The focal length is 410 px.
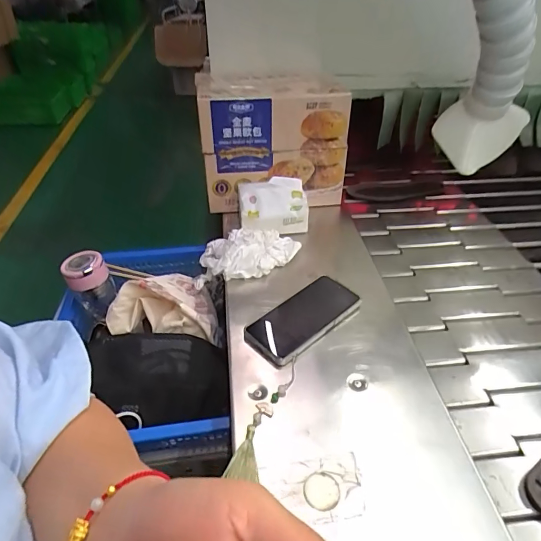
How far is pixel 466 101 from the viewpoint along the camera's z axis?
77.2 cm

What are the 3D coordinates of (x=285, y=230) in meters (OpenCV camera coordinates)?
(0.027, -0.072, 0.736)

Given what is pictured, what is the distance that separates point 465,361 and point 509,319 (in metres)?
0.137

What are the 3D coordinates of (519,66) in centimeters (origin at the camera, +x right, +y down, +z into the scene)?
(40.8, -33.5, 66.4)

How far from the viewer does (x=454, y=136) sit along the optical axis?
77.4 centimetres

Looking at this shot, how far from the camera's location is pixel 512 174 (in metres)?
1.036

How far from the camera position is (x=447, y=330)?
62.6cm

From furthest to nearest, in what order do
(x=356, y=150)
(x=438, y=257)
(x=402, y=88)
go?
(x=356, y=150) > (x=402, y=88) > (x=438, y=257)

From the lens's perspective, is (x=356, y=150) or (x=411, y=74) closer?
(x=411, y=74)

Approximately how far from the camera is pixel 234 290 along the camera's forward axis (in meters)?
0.654

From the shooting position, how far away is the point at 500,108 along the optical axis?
2.445 feet

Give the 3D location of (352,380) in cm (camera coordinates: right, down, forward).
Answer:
(10.1, 13.5, 49.8)

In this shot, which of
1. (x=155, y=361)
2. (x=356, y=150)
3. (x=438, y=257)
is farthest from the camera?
(x=356, y=150)

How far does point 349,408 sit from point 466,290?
358 millimetres

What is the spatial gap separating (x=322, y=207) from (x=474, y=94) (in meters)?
0.343

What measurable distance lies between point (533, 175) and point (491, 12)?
639 mm

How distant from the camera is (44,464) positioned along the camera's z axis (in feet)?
0.792

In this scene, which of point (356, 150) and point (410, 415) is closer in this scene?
point (410, 415)

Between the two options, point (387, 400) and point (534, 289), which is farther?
point (534, 289)

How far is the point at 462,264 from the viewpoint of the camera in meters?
0.758

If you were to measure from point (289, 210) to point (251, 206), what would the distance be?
0.220 feet

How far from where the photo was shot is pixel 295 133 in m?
0.722

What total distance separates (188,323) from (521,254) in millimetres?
654
